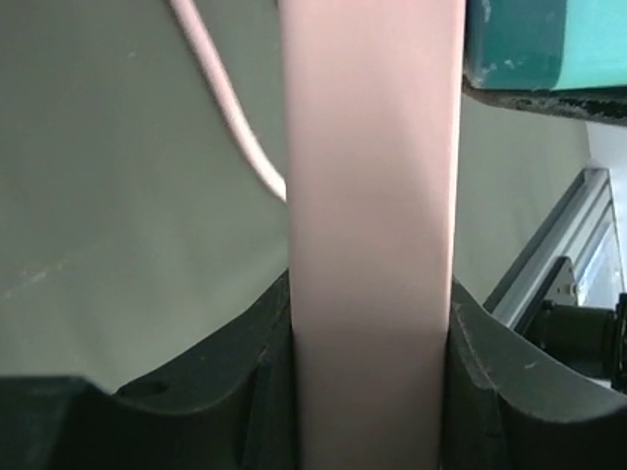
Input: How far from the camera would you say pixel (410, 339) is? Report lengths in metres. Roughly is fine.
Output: 0.10m.
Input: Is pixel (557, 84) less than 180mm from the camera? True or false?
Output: True.
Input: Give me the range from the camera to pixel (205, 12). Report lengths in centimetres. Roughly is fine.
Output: 24cm.
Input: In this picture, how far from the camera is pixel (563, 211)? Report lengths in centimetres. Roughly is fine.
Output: 60cm.
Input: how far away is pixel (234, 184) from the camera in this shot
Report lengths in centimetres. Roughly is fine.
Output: 25cm.
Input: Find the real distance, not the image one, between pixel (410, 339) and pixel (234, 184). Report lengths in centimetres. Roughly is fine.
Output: 17cm.
